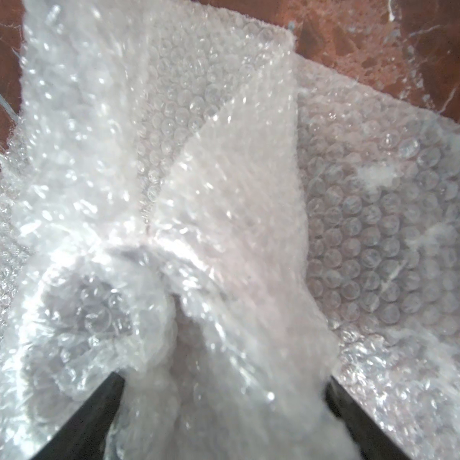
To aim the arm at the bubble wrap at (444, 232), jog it 116 millimetres right and 28 millimetres up.
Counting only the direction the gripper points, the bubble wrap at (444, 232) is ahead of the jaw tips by 57 millimetres.
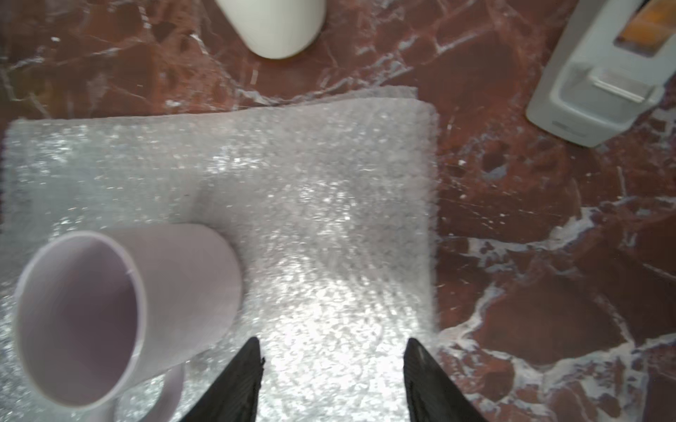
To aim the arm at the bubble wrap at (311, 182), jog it 18 millimetres left and 18 millimetres up.
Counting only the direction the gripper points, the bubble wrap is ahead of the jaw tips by 133 millimetres.
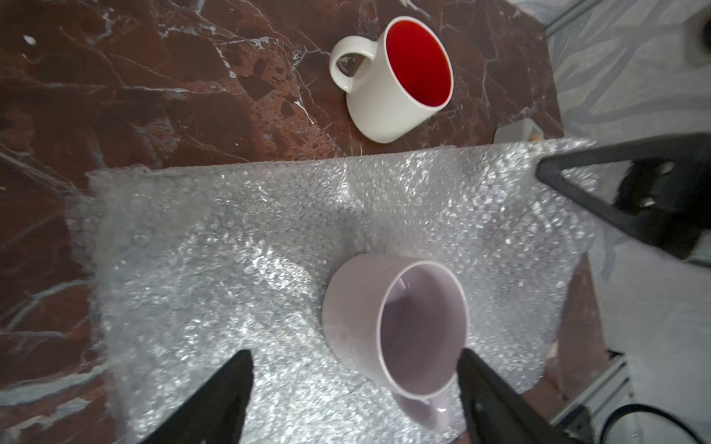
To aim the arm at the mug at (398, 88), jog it 39 millimetres right and 86 millimetres up.
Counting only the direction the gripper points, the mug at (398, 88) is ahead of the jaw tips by 177 millimetres.
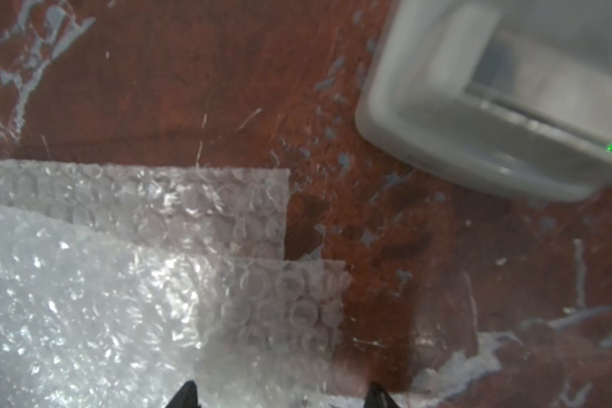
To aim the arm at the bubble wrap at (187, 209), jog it 33 millimetres left and 51 millimetres up.
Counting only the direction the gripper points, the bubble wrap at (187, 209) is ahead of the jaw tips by 29 millimetres.
